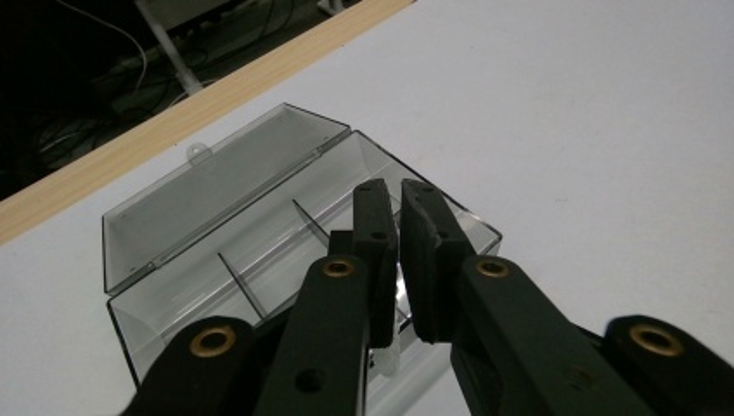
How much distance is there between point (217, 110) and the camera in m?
0.397

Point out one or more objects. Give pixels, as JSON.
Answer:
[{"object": "clear box", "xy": [260, 234]}]

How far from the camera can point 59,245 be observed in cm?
29.5

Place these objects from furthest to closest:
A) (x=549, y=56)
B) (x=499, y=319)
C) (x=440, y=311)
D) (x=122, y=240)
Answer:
1. (x=549, y=56)
2. (x=122, y=240)
3. (x=440, y=311)
4. (x=499, y=319)

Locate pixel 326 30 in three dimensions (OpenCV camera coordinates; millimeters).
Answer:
(-49, -213, 449)

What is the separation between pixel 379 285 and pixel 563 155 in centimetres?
24.2

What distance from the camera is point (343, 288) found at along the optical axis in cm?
6.9

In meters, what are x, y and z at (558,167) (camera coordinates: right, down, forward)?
(0.136, -0.029, 0.267)

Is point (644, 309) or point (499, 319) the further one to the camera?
point (644, 309)

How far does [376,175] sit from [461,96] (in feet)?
0.389

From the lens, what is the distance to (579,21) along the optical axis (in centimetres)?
36.9

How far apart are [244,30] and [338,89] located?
162.1 centimetres

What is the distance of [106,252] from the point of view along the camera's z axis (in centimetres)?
25.6

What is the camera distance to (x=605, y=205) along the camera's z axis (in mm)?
243

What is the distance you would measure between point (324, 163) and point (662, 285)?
0.215 m

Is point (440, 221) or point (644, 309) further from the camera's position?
point (644, 309)

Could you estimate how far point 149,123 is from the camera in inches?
16.04

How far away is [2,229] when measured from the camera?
34.2 centimetres
